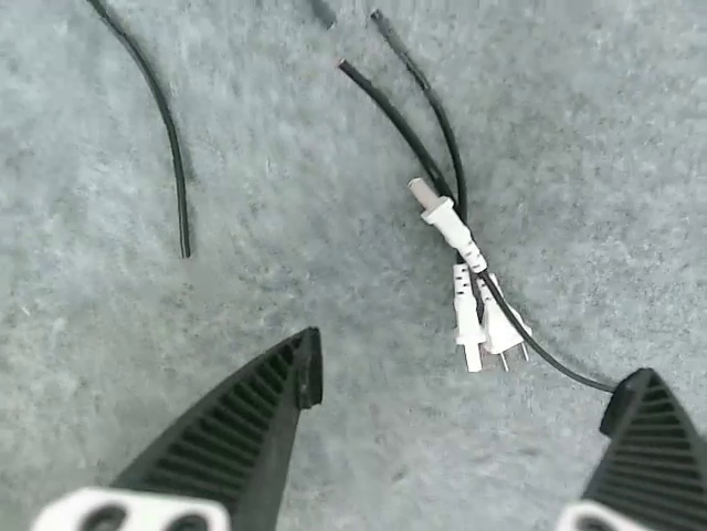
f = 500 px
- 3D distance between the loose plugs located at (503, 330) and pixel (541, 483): 10.2 centimetres
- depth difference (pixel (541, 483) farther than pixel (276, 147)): 5.8 centimetres
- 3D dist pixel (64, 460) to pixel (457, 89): 25.1 centimetres
